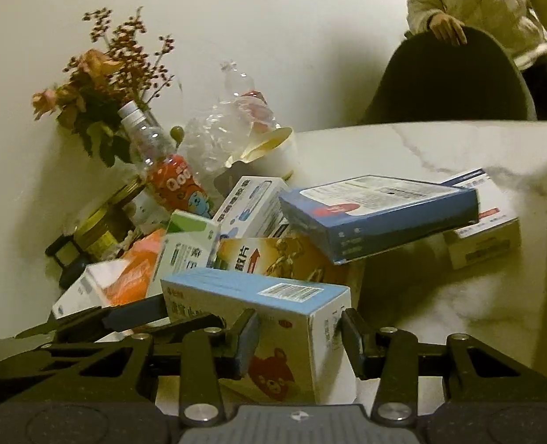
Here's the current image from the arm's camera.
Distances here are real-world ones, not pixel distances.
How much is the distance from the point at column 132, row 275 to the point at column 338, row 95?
Approx. 80.2 cm.

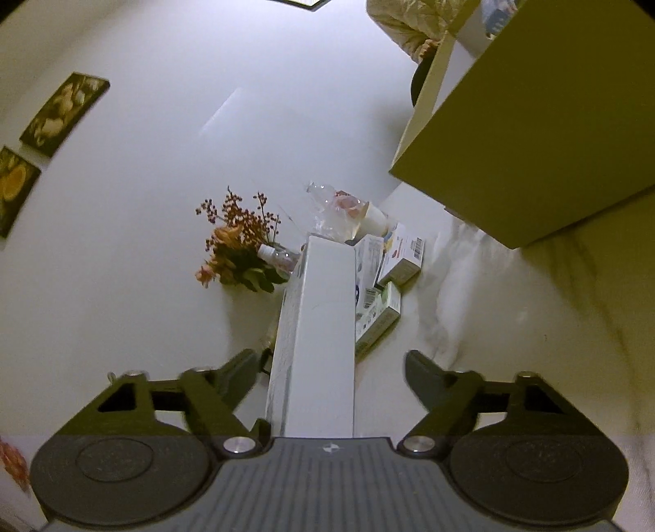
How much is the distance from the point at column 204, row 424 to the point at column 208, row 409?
Approx. 0.8 cm.

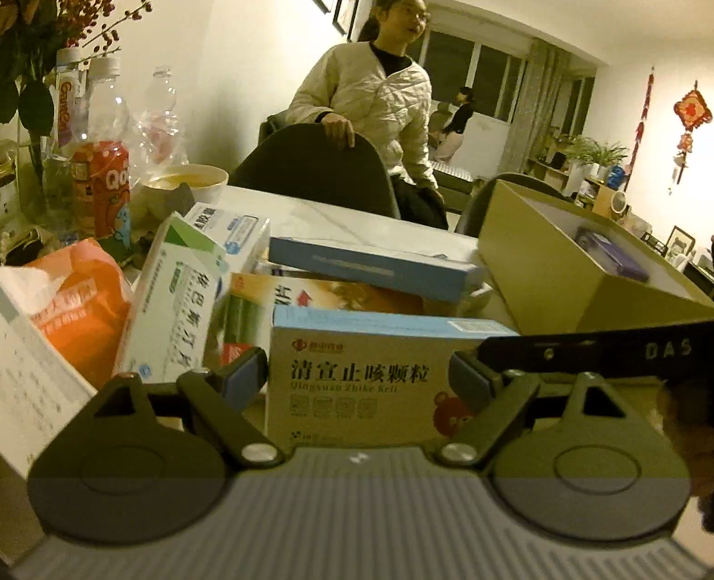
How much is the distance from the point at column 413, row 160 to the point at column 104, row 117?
Approx. 115.0 cm.

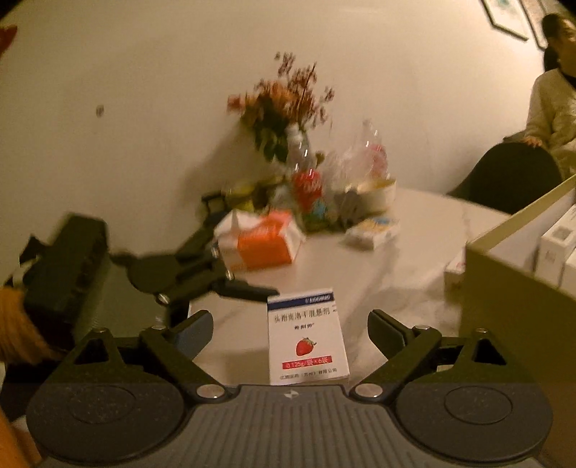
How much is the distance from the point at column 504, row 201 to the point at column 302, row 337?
Approx. 79.3 cm.

